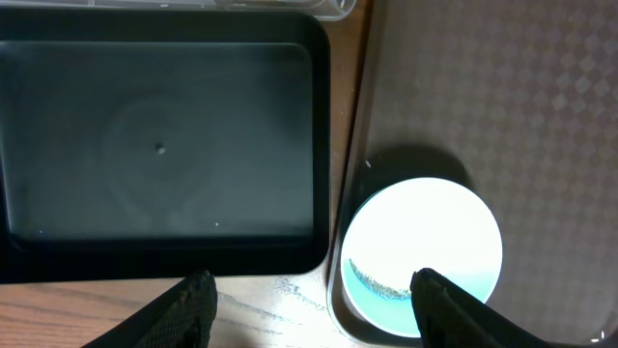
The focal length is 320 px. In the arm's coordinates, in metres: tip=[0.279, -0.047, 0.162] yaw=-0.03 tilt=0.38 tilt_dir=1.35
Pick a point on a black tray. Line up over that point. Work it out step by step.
Black tray: at (166, 120)
Where the gripper would land: (294, 198)
Offset right in the image ≈ -0.105 m
Offset up in the image ≈ 0.064 m
Image right, in the arm's axes = (cos(yaw), sin(yaw)) = (cos(-0.03), sin(-0.03)) = (1.000, -0.030)
Image up, in the arm's axes = (-sin(yaw), cos(yaw)) = (0.030, 1.000)
Move = offset right × image right + offset up × image up = -0.105 × (1.000, -0.030) + 0.064 × (0.030, 1.000) = (-0.103, 0.067) m
New position = tip + move = (0.279, -0.047) + (-0.103, 0.067) = (0.176, 0.020) m
Distance to move = √((-0.103)² + 0.067²) = 0.123 m
Lined up before moving (within 0.02 m)? 0.123 ≥ 0.02, so no
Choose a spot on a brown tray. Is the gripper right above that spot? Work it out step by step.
Brown tray: at (488, 111)
Where the gripper would land: (294, 198)
Offset right in the image ≈ 0.165 m
Offset up in the image ≈ 0.076 m
Image right, in the arm's axes = (cos(yaw), sin(yaw)) = (cos(-0.03), sin(-0.03)) = (1.000, -0.030)
Image up, in the arm's axes = (-sin(yaw), cos(yaw)) = (0.030, 1.000)
Move = offset right × image right + offset up × image up = 0.165 × (1.000, -0.030) + 0.076 × (0.030, 1.000) = (0.167, 0.071) m
New position = tip + move = (0.279, -0.047) + (0.167, 0.071) = (0.446, 0.024) m
Distance to move = √(0.167² + 0.071²) = 0.181 m
Lined up (within 0.02 m)? 0.181 ≥ 0.02, so no
